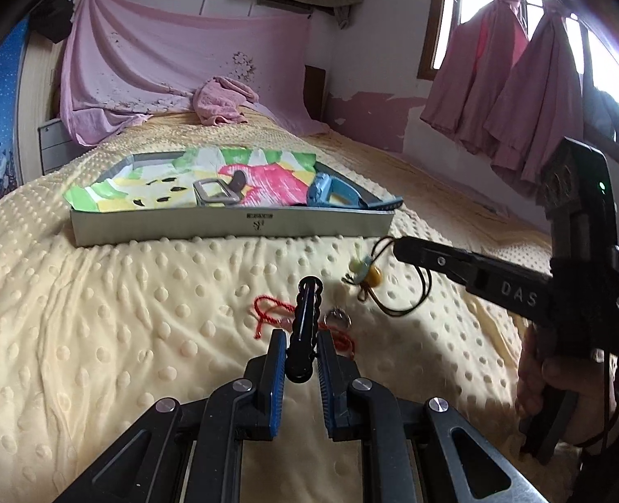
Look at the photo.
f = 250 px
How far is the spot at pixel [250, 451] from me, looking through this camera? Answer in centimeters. Roughly 8.8 cm.
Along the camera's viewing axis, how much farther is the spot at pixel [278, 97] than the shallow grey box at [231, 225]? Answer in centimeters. Roughly 131.2 cm.
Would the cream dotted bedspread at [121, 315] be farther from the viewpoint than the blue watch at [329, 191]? No.
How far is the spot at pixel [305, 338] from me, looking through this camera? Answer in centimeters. Roughly 11.5 cm.
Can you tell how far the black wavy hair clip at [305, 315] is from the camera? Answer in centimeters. Roughly 12.5 cm.
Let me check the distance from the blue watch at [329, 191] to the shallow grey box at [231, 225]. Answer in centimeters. Roughly 14.0 cm.
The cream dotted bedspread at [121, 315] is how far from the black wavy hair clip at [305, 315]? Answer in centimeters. Roughly 12.1 cm.
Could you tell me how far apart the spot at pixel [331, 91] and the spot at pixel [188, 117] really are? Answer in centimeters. Roughly 114.9 cm.
